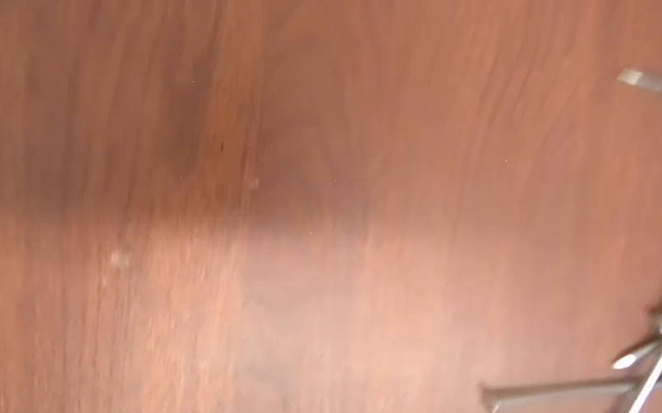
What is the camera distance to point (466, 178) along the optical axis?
0.591 ft

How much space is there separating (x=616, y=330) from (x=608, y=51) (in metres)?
0.090

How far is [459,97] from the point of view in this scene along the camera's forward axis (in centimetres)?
17.4

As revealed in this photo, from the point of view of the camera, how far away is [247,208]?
6.64 inches

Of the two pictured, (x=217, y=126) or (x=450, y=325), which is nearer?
(x=217, y=126)

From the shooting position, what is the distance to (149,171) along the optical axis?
6.32 inches

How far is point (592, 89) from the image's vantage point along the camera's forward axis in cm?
18.2

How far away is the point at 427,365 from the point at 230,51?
0.116 m

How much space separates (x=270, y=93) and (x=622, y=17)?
115 mm

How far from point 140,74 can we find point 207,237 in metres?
0.050

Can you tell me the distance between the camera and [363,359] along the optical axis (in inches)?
7.37

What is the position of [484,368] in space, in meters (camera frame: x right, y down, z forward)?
(0.051, 0.050, 0.196)

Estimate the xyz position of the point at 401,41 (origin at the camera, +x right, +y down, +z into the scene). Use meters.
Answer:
(0.021, -0.048, 0.167)

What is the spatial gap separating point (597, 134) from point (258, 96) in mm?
111

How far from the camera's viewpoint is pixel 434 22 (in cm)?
16.7

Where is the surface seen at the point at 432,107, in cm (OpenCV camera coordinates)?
(3.1, -2.9, 17.3)

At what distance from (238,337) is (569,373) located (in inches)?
4.54

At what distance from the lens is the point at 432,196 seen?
17.9 cm

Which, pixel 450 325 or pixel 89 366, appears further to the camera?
pixel 450 325

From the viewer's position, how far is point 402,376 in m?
0.191
